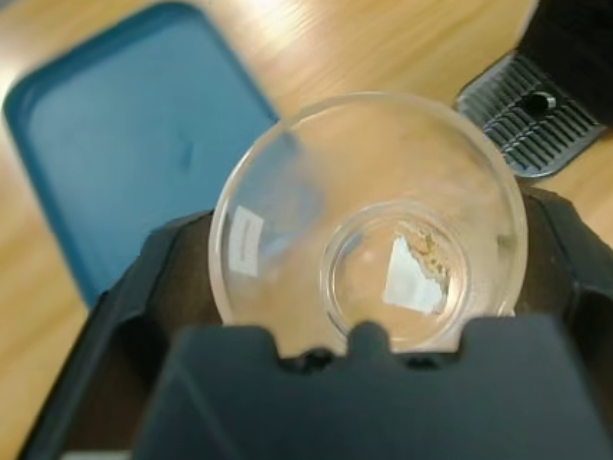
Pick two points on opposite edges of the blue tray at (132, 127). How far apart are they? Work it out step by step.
Real size ≈ 17.3 cm
Edges: (40, 202), (242, 67)
Size in pixels = √((242 - 40)² + (202 - 67)²) = 243 px
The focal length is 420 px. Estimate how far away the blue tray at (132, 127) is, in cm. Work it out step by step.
Depth = focal length · real size / size in pixels = 420 · 17.3 / 243 = 29.9 cm
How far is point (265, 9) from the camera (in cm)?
34.4
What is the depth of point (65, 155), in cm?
31.2
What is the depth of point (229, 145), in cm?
30.7
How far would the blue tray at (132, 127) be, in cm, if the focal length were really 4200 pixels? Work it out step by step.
Depth = focal length · real size / size in pixels = 4200 · 17.3 / 243 = 299.0 cm
